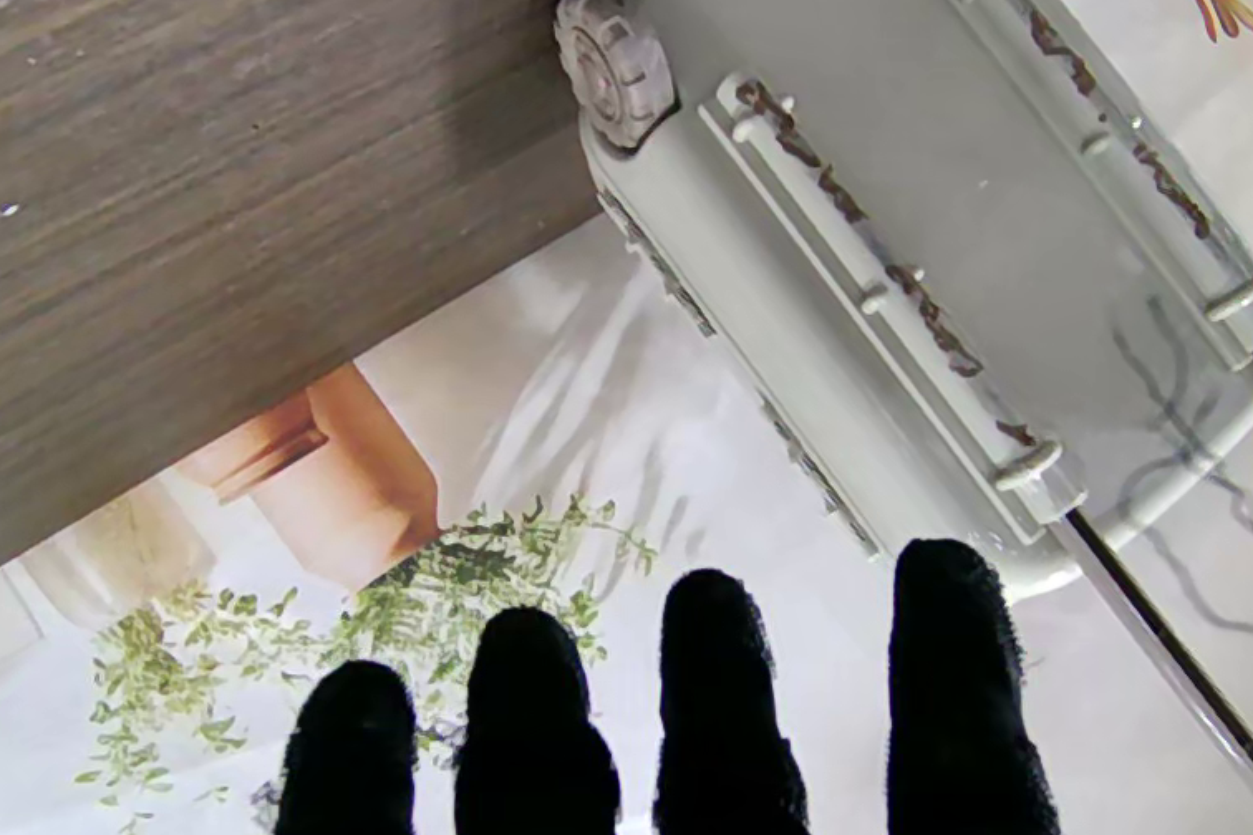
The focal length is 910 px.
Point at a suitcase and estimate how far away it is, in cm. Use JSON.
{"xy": [900, 191], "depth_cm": 32.6}
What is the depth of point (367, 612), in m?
0.50
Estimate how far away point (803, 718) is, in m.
0.52
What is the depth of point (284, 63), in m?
0.28
